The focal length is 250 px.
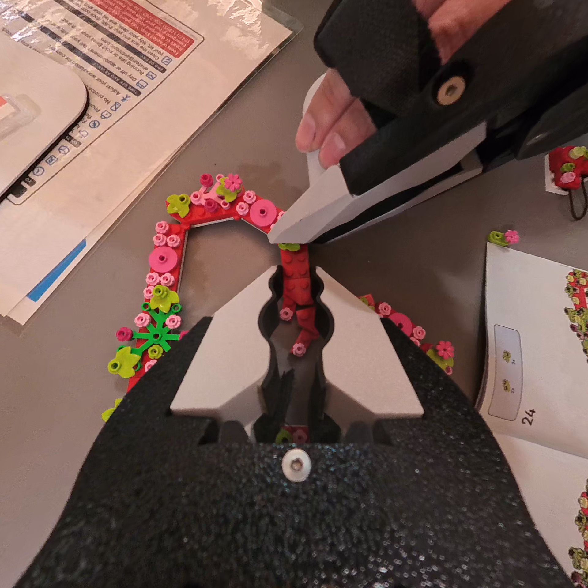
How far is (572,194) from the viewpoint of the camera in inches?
7.29

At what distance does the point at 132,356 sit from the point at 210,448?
10.2cm

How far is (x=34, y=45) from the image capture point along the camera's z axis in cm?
17.8

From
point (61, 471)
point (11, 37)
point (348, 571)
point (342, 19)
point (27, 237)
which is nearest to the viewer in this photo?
point (348, 571)

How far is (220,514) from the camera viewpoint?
43mm

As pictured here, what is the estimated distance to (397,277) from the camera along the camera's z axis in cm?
16.5

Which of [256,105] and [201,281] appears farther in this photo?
[256,105]

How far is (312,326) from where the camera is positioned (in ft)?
0.474

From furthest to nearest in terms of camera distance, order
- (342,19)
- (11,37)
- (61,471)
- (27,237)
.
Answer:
(11,37) → (27,237) → (61,471) → (342,19)

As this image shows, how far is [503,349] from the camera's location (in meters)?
0.157

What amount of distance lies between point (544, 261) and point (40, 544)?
339 mm

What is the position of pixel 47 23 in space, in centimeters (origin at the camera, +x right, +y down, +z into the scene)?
(-18.3, -20.0, 18.2)

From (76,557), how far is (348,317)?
8.5cm

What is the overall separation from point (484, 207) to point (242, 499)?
0.228m

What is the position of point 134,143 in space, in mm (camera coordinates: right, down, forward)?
(-109, -103, 168)

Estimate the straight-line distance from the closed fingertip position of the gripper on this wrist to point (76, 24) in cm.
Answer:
24.9

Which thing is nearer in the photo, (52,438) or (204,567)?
(204,567)

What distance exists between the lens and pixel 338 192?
0.308 ft

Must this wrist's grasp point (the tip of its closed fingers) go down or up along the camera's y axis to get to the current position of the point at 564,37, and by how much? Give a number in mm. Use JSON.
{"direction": "up", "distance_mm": 35}

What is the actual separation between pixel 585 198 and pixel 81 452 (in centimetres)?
37.4

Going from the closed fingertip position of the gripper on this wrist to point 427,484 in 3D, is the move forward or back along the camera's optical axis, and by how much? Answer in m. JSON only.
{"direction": "back", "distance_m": 0.105}

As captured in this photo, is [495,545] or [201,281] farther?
[201,281]

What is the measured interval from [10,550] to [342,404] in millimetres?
180

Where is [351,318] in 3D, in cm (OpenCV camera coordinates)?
(2.2, 0.9, 9.5)

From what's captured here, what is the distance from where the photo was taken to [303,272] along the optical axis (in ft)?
0.476

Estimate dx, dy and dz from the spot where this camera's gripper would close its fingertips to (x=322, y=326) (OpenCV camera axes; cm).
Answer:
(1.2, 2.8, -4.9)

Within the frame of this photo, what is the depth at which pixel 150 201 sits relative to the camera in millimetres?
161
